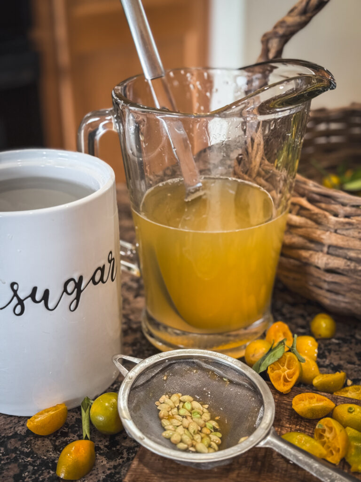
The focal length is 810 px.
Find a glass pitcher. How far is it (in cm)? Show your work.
Position in the image: (232, 202)
Edges: (193, 346), (224, 69)
Apparent size = √((224 - 193)² + (346 - 69)²) = 279 px
Actual size ≈ 20.8 cm
Distance = focal length × actual size / apparent size = 810 × 20.8 / 279 = 60.4 cm
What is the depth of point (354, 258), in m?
0.618
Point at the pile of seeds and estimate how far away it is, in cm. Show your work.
Position in the image: (188, 423)
Edges: (160, 398), (217, 449)
Apparent size = √((217 - 160)² + (449 - 398)²) = 76 px
Actual size ≈ 5.0 cm
Distance = focal length × actual size / apparent size = 810 × 5.0 / 76 = 53.3 cm
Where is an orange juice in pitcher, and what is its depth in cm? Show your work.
Position in the image: (208, 254)
Edges: (200, 331), (217, 178)
Apparent size = √((217 - 200)² + (331 - 178)²) = 154 px
Actual size ≈ 11.6 cm
Distance = focal length × actual size / apparent size = 810 × 11.6 / 154 = 61.0 cm
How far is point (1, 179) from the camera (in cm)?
57.3
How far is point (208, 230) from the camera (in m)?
0.589
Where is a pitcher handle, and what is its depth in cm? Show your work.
Position in the image: (91, 147)
Edges: (90, 113), (132, 273)
Apparent size = √((132 - 90)² + (273 - 113)²) = 165 px
Actual size ≈ 12.7 cm
Distance = focal length × actual size / apparent size = 810 × 12.7 / 165 = 62.3 cm
